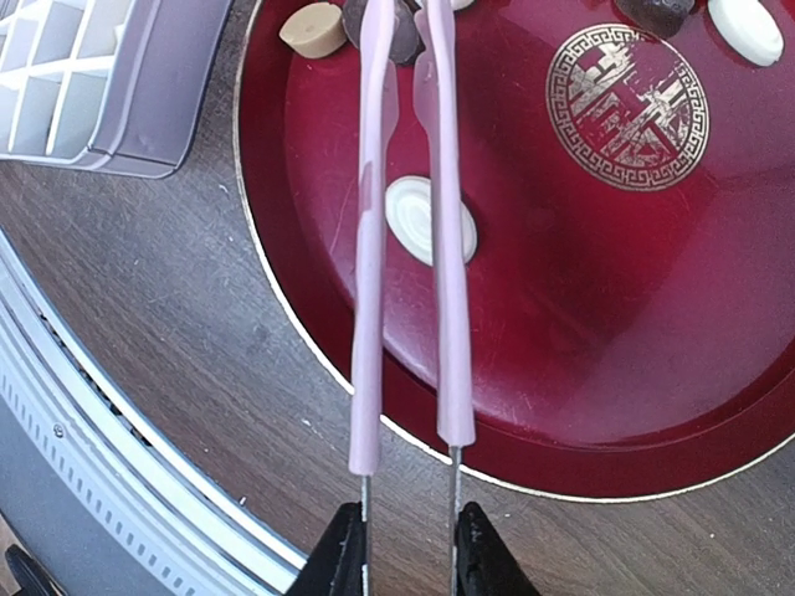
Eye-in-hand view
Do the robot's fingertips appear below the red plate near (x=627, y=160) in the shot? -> Yes.
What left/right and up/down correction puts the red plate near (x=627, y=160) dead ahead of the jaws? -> Roughly 8.3 centimeters right and 7.8 centimeters up.
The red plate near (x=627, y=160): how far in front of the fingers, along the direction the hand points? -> About 8.5 centimeters along the axis.
